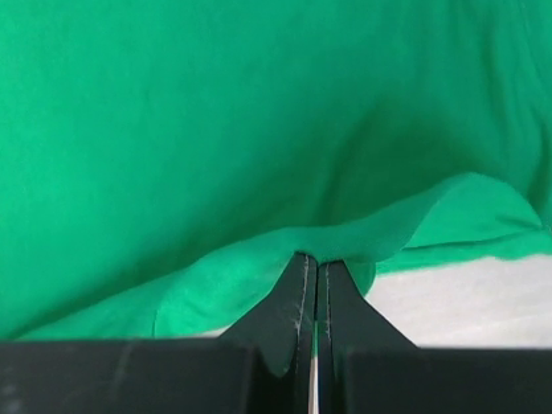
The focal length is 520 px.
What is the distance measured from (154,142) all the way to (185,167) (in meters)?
0.023

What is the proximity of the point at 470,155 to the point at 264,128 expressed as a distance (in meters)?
0.113

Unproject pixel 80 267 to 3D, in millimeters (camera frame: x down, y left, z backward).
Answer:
(40, 128, -354)

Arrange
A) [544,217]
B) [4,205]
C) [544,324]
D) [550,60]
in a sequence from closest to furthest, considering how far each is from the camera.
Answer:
[550,60] < [544,217] < [544,324] < [4,205]

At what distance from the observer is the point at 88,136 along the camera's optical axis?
1.049 feet

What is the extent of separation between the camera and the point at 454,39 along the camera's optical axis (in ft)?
0.818

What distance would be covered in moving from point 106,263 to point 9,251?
0.232ft

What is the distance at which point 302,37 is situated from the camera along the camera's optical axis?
0.881 ft

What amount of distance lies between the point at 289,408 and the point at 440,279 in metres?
0.264

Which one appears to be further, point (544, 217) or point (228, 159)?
point (228, 159)

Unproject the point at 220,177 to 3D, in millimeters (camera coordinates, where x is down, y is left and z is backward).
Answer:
(-17, 32, -307)

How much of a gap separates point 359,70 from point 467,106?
59 mm

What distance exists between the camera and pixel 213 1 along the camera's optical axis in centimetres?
27.5

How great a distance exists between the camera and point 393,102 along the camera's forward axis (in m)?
0.267

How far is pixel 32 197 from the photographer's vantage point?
0.345m

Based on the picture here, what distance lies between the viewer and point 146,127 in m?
0.308

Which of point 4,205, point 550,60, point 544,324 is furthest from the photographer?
point 4,205

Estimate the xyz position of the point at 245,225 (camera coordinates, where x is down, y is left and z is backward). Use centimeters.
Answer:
(1.1, 1.7, -31.4)

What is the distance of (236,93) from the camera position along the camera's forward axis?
0.944ft

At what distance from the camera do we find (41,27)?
0.304 meters

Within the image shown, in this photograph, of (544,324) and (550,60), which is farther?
(544,324)

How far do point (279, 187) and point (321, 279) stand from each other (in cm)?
18.0

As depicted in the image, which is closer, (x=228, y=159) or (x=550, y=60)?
(x=550, y=60)
